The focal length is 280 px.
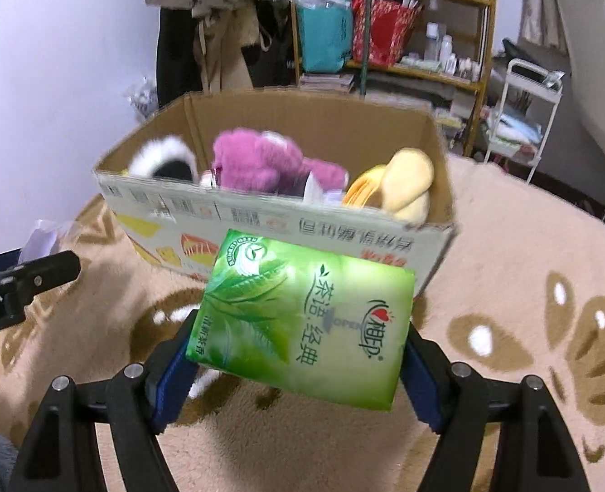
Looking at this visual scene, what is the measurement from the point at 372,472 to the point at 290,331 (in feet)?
0.445

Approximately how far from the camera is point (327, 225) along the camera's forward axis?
13.3 centimetres

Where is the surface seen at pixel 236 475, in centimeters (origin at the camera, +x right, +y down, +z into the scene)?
(-4.2, 15.1, 13.4)

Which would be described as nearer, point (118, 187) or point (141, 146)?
point (118, 187)

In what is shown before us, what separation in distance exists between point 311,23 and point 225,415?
1.001 meters

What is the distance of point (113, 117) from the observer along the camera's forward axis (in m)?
0.848

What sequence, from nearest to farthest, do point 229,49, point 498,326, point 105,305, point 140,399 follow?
point 140,399
point 498,326
point 105,305
point 229,49

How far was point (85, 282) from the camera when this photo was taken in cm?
24.0

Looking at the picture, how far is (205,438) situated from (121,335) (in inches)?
4.63

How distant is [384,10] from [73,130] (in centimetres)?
117.8

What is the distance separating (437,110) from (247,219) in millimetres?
1018

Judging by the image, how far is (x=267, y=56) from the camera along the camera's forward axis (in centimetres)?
92.6

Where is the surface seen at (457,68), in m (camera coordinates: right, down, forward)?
(0.556, -0.628, 0.736)

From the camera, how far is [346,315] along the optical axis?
8.9 centimetres

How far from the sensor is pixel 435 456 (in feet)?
0.145

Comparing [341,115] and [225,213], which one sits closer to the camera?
[225,213]

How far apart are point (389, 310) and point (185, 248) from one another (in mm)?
161

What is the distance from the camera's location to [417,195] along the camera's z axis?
15.7 cm

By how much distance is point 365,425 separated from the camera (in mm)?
155

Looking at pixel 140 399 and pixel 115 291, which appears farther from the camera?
pixel 115 291

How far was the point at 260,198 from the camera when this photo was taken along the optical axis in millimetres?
132

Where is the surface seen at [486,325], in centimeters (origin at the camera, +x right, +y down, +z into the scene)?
(15.6, 6.8, 19.3)

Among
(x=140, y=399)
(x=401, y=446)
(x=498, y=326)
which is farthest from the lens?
(x=498, y=326)
